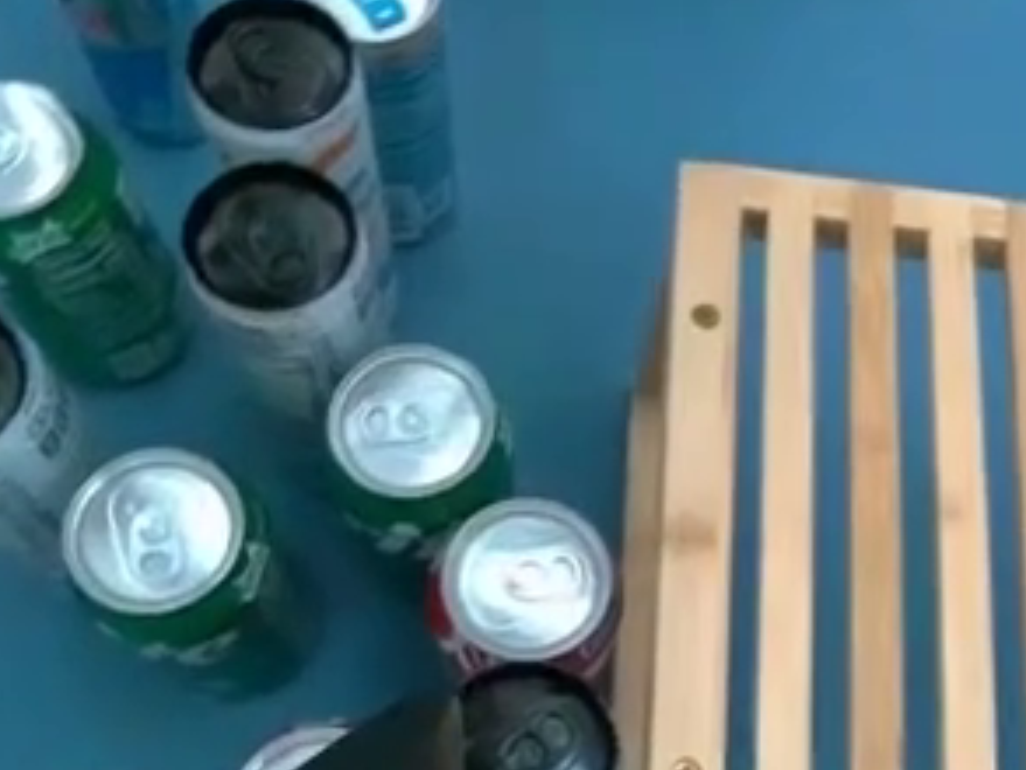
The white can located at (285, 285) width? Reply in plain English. Just about 2 inches.
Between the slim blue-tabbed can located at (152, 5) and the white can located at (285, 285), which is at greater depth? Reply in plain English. The slim blue-tabbed can is further away.
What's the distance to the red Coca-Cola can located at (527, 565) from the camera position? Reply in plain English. Maybe 14 inches.
